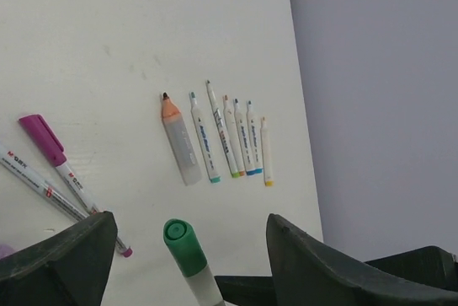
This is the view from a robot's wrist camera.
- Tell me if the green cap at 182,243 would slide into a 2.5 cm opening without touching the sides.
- yes
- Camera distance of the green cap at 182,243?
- Looks like 0.134 m.
